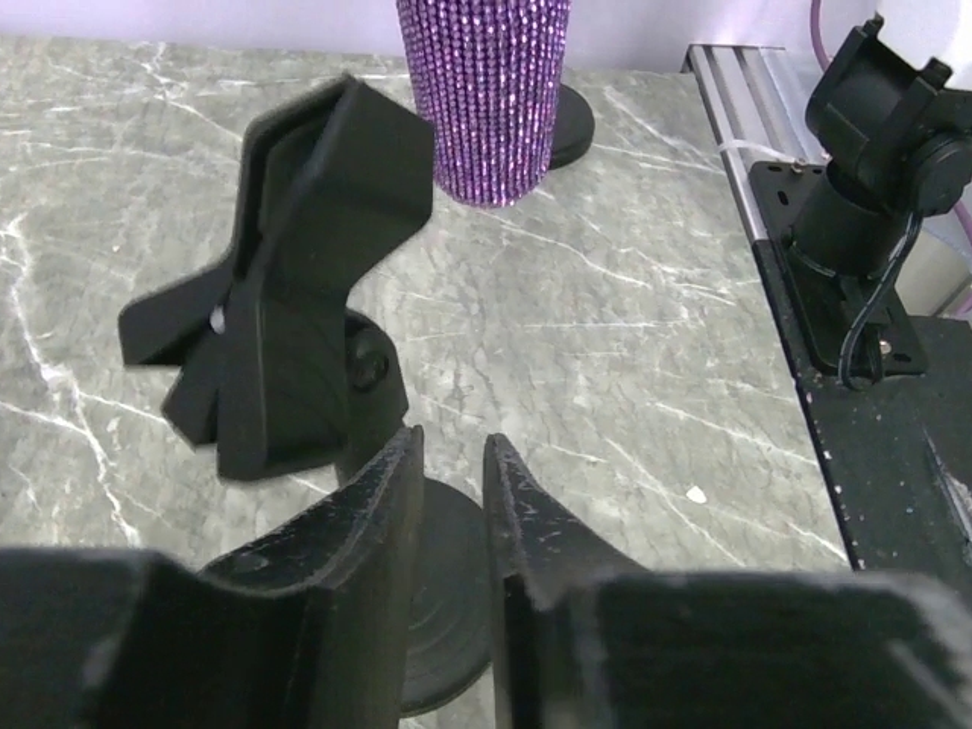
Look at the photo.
In the left-right direction, the clip stand @ (286, 395) is displaced from the claw by 31mm to the left.
In the left-right direction, the glittery purple microphone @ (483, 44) is displaced from the claw by 6mm to the right.
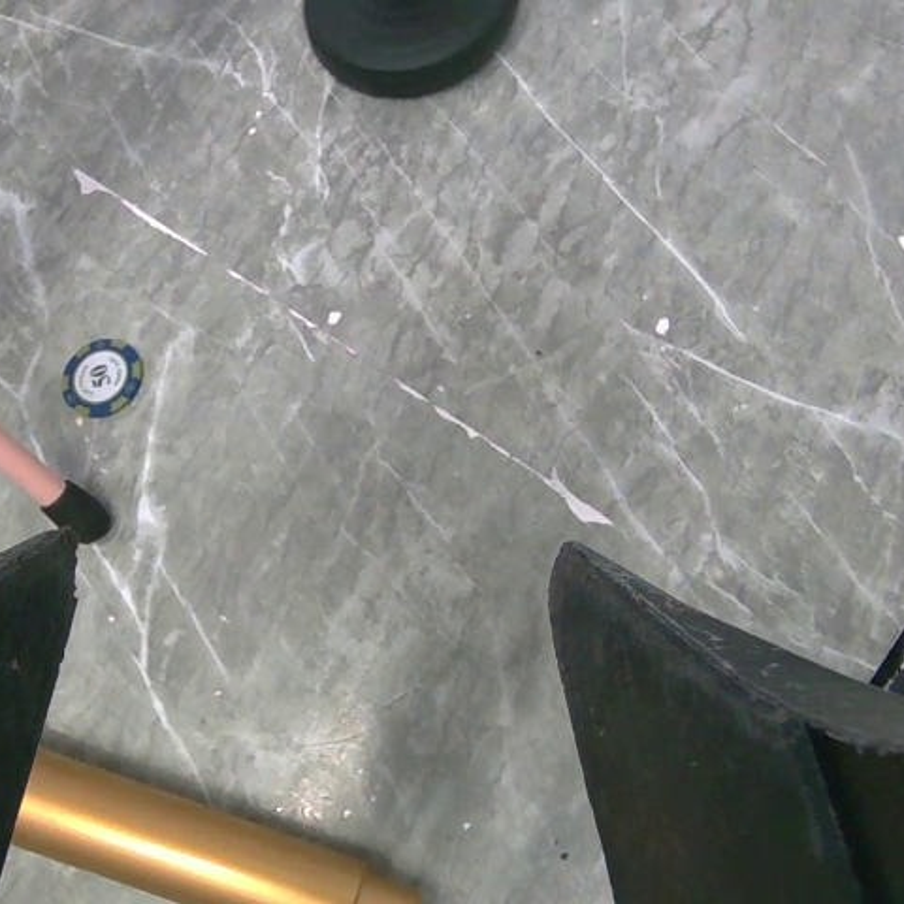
In the left-right direction, the gold barrel is displaced from the claw by 79mm to the left.
In the left-right direction, the black round-base stand @ (398, 48) is displaced from the claw by 29mm to the right.
